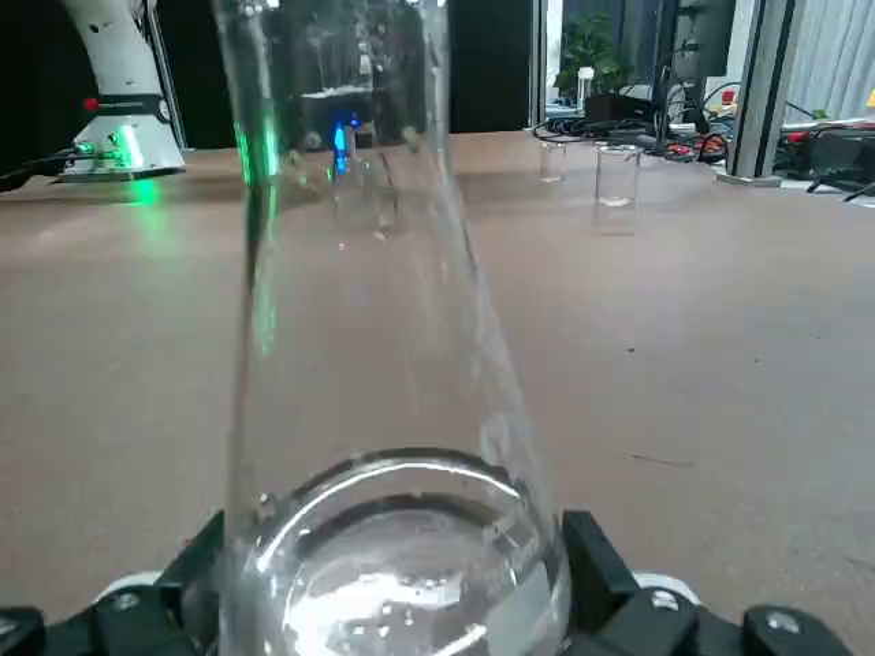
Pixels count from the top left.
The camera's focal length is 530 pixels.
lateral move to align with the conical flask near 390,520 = Left by 0.004 m
